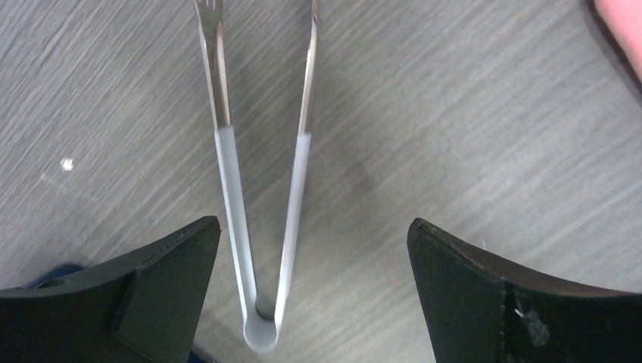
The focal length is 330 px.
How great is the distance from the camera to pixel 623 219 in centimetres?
17.4

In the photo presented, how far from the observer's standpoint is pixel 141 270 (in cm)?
8.7

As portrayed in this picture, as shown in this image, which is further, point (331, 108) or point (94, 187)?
point (94, 187)

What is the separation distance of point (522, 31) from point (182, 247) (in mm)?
181

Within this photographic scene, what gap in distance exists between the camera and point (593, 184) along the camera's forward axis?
17.1 centimetres

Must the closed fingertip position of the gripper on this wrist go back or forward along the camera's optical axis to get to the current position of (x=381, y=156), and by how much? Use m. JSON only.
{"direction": "forward", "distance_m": 0.029}

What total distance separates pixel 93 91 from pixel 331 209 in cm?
15.3

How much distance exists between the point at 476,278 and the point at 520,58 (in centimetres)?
12.9

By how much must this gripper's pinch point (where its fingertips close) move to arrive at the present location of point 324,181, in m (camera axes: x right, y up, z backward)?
(0.007, 0.020, -0.036)

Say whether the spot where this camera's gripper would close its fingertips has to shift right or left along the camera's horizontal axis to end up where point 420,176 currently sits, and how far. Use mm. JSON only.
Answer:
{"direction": "right", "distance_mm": 60}

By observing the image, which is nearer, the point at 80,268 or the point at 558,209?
the point at 558,209

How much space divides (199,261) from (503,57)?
0.171 m

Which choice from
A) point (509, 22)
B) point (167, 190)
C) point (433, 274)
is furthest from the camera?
point (167, 190)

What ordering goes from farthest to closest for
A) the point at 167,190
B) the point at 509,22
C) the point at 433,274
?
the point at 167,190, the point at 509,22, the point at 433,274

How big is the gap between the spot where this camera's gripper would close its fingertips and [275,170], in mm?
50

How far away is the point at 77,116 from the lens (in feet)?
0.626

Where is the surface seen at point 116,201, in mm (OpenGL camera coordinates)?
(-124, -10, -201)

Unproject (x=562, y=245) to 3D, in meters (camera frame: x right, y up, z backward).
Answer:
(0.137, -0.033, -0.181)

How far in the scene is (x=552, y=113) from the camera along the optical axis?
0.165m

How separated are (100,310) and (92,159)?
161 millimetres

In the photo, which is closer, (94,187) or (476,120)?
(476,120)

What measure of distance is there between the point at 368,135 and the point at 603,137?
11.9 centimetres

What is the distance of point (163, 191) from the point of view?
0.196 meters

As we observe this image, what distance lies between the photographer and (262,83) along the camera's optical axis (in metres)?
0.176

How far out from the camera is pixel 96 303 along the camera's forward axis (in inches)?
2.70

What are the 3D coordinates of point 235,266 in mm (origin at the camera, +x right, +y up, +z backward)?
(-50, -50, -203)

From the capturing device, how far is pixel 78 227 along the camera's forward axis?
208 mm
